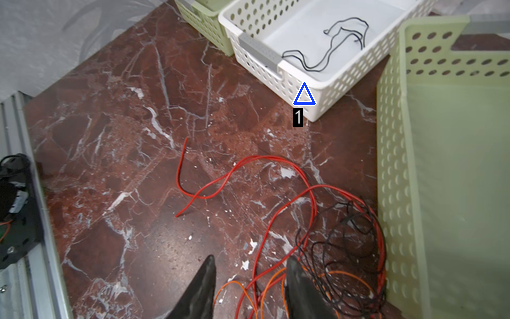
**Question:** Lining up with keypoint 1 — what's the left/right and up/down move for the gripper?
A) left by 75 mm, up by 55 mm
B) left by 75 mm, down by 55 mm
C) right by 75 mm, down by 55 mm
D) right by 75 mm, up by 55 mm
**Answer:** D)

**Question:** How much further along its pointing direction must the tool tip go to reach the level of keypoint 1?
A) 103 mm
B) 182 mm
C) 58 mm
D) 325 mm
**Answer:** B)

